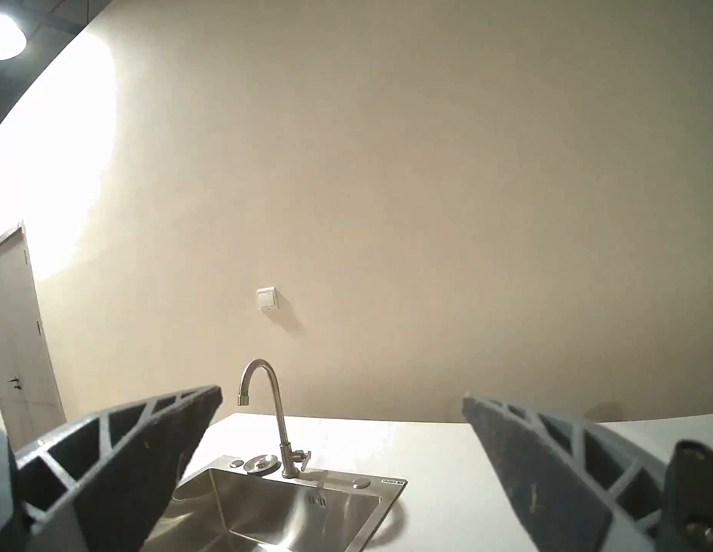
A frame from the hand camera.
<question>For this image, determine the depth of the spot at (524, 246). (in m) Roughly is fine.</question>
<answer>1.04 m</answer>
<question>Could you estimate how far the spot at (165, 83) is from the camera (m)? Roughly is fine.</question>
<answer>1.50 m</answer>
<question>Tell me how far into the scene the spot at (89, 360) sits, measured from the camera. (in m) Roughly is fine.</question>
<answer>1.93 m</answer>
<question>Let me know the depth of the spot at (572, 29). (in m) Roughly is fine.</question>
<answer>0.92 m</answer>
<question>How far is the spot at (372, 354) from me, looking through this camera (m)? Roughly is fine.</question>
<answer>1.24 m</answer>
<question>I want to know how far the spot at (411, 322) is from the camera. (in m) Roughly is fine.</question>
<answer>1.18 m</answer>
